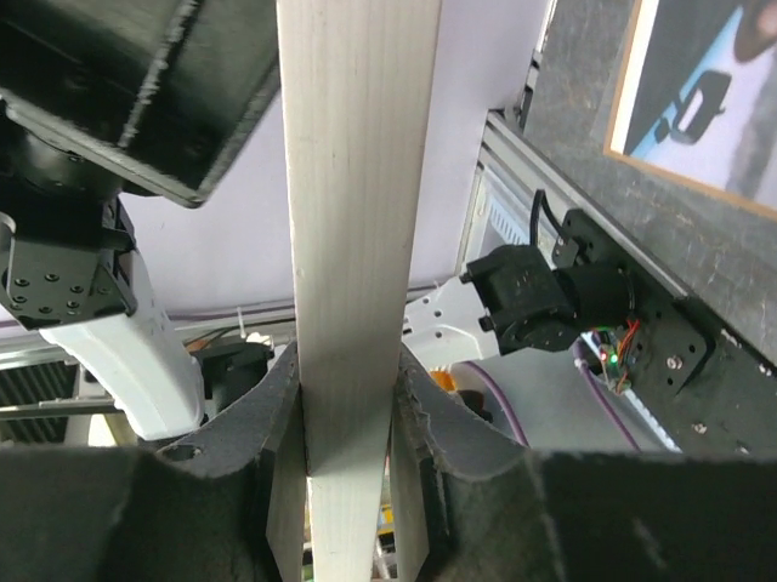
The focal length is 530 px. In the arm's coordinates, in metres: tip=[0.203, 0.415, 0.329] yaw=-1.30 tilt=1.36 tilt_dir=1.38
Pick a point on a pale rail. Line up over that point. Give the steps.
Pale rail: at (355, 182)
Going straight down, the gripper lands: right of the image
Gap right in the image ≈ 0.048 m (measured in the arm's xy plane; from this camera angle, the point appears left of the landing spot)
Gap up in the image ≈ 0.059 m
Image right, in the arm's axes = (cos(yaw), sin(yaw)) = (cos(-1.30), sin(-1.30)) = (0.267, -0.964)
Image up, in the arm's axes = (-sin(yaw), cos(yaw)) = (0.964, 0.267)
Move = gap right · image right + gap up · image up = 0.048 · (0.267, -0.964) + 0.059 · (0.964, 0.267) = (0.070, -0.031) m
Goal = tip + move = (0.203, 0.415) + (0.070, -0.031) = (0.273, 0.384) m
Distance to move = √(0.070² + (-0.031)²) = 0.077 m
Lined up before the move (within 0.02 m)? 0.077 ≥ 0.02, so no
